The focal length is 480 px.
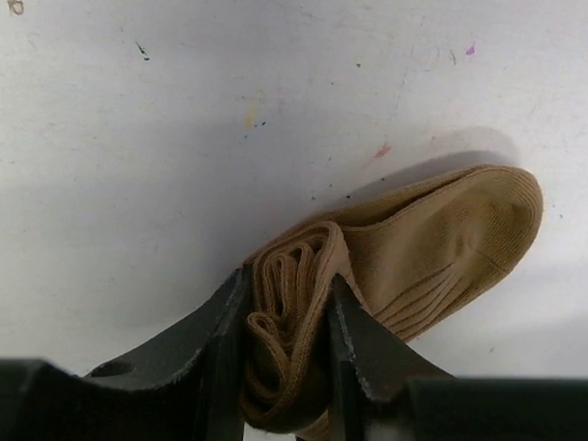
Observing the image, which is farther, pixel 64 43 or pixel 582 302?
pixel 582 302

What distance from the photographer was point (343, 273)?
150mm

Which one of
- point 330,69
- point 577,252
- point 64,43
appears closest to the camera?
point 64,43

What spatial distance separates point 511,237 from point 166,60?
0.143m

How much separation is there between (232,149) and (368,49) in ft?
0.157

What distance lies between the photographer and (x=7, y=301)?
0.424 ft

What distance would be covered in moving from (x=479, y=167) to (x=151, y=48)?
0.114 m

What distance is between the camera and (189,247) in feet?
0.472

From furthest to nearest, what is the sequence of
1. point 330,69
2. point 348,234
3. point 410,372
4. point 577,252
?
point 577,252 > point 348,234 > point 330,69 > point 410,372

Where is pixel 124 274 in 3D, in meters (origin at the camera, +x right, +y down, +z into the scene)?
(-0.049, 0.016, 0.140)

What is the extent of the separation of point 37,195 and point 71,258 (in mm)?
20

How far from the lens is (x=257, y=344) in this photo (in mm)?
123

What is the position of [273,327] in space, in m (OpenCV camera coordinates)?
(-0.005, 0.028, 0.128)

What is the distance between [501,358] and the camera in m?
0.257

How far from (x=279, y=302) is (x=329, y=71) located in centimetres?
6.7

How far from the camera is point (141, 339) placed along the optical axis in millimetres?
153

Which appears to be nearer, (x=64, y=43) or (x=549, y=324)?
(x=64, y=43)

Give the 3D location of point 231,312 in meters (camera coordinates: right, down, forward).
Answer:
(-0.014, 0.020, 0.107)

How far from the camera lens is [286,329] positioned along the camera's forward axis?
130 mm

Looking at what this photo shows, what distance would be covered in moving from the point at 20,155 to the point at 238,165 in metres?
0.054

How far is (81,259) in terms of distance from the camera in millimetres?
132

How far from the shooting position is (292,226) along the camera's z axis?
15.5 cm

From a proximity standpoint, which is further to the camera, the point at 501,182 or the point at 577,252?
the point at 577,252
